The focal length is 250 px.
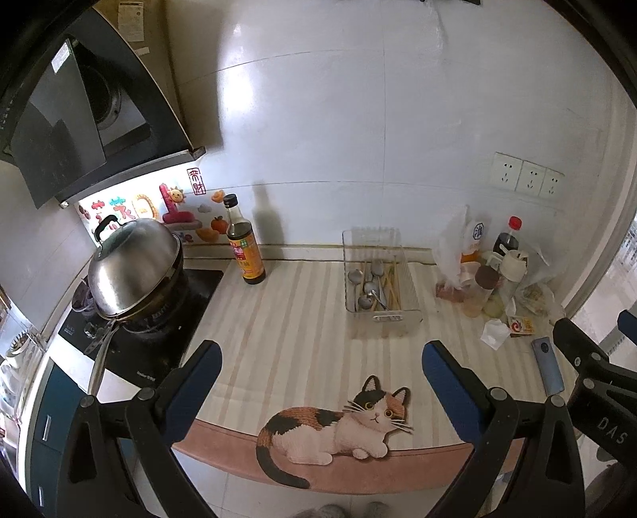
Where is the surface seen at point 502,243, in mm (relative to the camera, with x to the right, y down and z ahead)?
(432, -68, 479)

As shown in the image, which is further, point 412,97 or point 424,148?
point 424,148

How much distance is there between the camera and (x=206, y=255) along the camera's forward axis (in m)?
0.752

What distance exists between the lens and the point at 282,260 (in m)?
0.721

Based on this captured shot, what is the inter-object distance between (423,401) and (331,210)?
1.611 feet

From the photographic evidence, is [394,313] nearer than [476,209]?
Yes

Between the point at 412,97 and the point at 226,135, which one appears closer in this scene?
the point at 412,97

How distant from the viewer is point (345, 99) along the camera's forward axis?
1.347 ft

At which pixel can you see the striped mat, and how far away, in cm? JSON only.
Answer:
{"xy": [286, 318], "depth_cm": 57.6}

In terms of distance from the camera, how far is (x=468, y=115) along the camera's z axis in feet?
1.254

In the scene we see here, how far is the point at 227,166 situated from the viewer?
546mm

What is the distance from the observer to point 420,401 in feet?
1.345

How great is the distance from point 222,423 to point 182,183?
624mm

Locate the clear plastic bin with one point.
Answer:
(413, 307)

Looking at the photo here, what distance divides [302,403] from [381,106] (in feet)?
2.020

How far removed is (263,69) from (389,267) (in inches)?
23.36

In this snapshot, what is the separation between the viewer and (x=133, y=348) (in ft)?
1.652

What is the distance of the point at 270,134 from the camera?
1.576ft

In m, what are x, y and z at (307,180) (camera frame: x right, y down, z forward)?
(-0.039, -0.219, 0.559)
